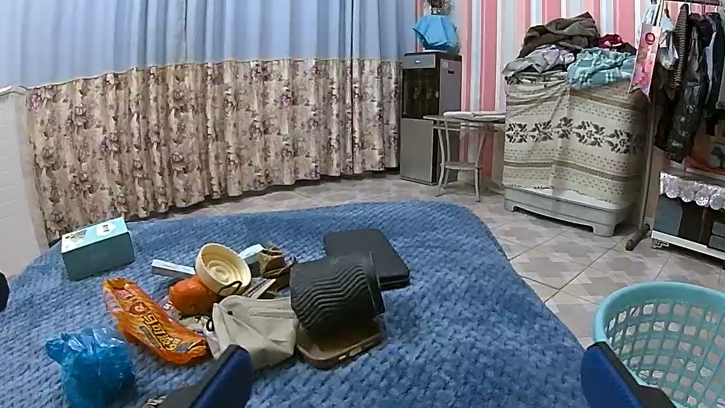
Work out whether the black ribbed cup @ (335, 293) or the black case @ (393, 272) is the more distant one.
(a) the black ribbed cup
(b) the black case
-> b
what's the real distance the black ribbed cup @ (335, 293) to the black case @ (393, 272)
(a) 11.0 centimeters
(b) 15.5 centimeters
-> a
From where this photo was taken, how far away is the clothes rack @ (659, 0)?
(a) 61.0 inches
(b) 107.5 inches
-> a
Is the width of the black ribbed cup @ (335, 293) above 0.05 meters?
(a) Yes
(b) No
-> a
